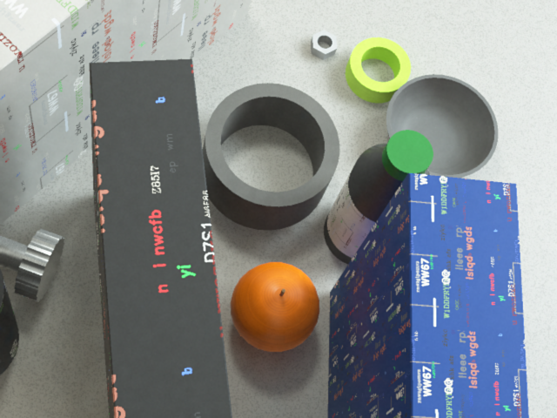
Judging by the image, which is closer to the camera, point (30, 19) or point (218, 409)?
point (218, 409)

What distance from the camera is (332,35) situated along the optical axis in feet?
2.752

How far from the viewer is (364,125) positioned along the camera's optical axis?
82.5 cm

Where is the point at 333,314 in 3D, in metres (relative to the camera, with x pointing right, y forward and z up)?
(0.039, 0.745, -0.075)

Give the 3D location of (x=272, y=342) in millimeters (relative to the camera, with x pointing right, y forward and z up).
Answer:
(-4, 706, -90)

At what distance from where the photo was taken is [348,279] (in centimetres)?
70.4

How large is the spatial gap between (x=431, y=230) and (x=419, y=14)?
1.187 feet

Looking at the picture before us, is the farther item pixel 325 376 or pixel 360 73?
pixel 360 73

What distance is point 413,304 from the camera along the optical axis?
0.539 m

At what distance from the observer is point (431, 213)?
560mm

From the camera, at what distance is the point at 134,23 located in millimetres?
679

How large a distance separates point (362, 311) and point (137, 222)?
16.7 centimetres

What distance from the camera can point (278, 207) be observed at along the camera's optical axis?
73.8cm

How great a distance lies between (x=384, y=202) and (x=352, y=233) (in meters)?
0.059

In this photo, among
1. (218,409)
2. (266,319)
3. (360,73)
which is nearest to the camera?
(218,409)

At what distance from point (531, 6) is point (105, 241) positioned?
496 mm

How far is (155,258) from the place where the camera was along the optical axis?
1.814 ft
